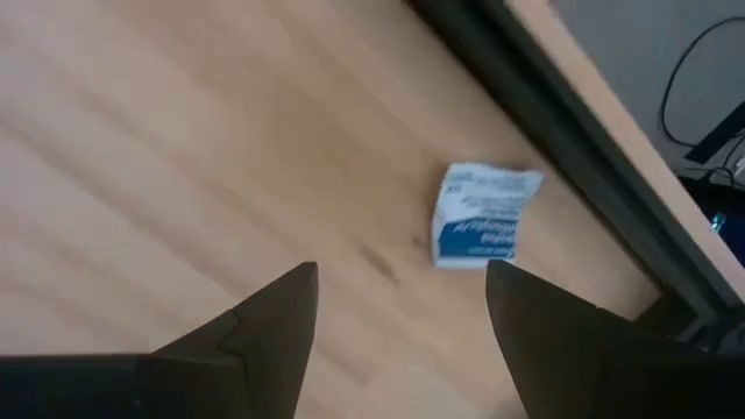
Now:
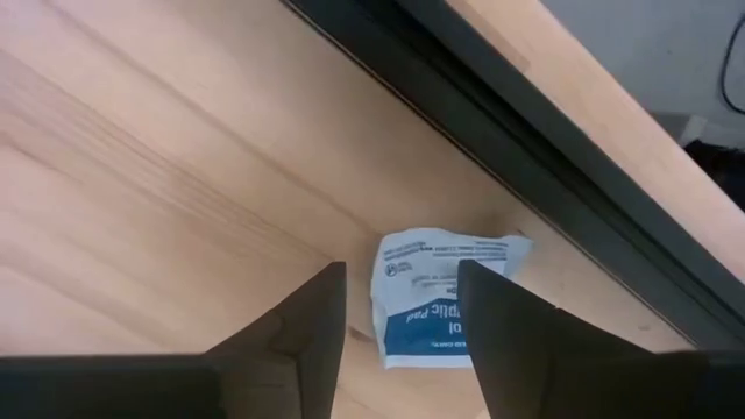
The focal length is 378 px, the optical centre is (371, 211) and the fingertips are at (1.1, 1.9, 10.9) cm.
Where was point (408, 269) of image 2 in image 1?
[460, 190]
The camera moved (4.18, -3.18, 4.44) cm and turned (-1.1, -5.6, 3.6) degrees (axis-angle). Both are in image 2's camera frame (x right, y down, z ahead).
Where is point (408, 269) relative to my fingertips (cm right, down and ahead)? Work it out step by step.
Same point in image 1: (460, 190)
Lens distortion: small
With the camera's turn undone = (460, 190) rotated by (1.1, 5.6, -3.6) degrees = (498, 175)
Shift in y = 175 - 269 = -94 px
Pixels from centre = 175 - 211 = -36 px
Depth = (focal length · move down - pixels from centre · move ahead) / shift = (378 · (-3.18) - (-36) · 4.44) / (-94) = (-1202.04 - (-159.84)) / (-94) = -1042.2 / (-94) = 11.1 cm
Right of the camera = (x - centre x) · depth / focal length = (408 - 371) · 11.1 / 378 = 1.1 cm
Down from the camera = (y - centre y) · depth / focal length = (269 - 211) · 11.1 / 378 = 1.7 cm
From the fingertips = (right, down, depth) - fingertips = (1.1, 1.7, 11.1) - (1.1, 1.9, 10.9) = (0.0, -0.2, 0.2) cm
Is that point where the fingertips would close? yes
